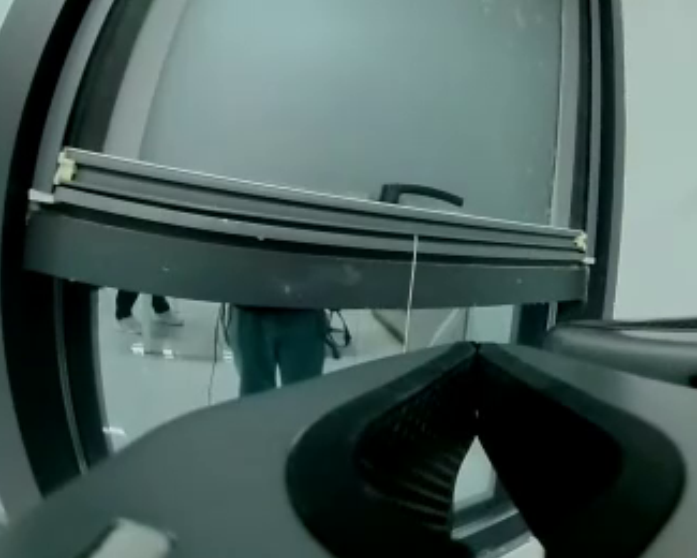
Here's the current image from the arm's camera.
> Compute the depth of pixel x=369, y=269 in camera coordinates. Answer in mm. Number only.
458
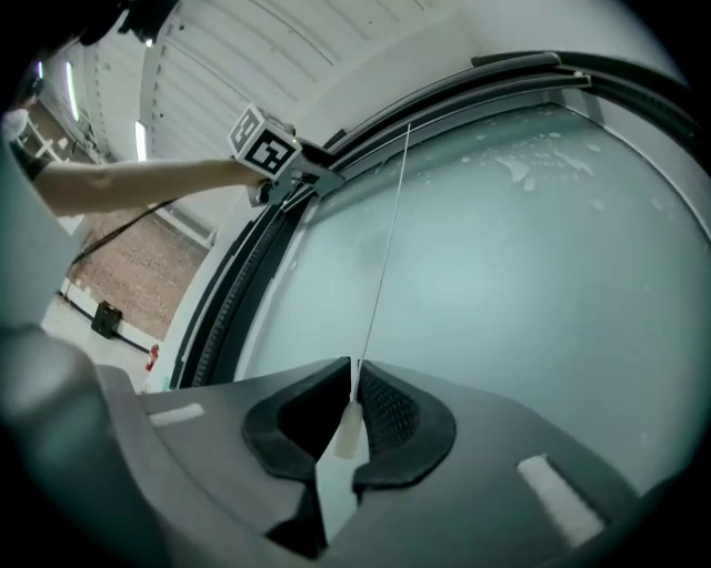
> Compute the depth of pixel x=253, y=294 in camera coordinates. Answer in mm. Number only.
421
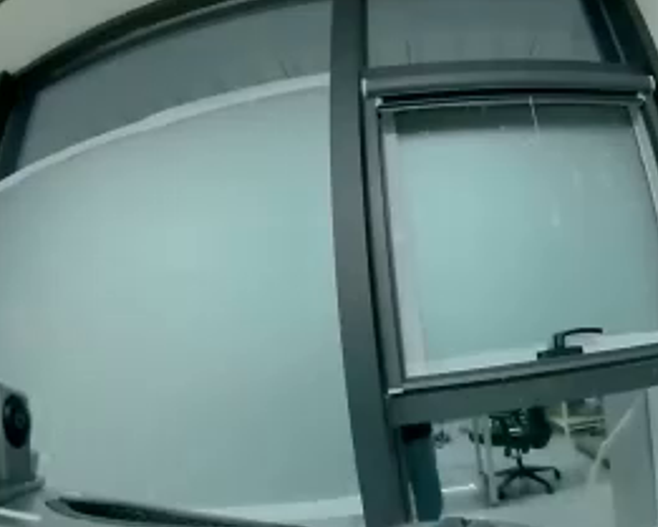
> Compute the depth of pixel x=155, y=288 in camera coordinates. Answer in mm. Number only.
1502
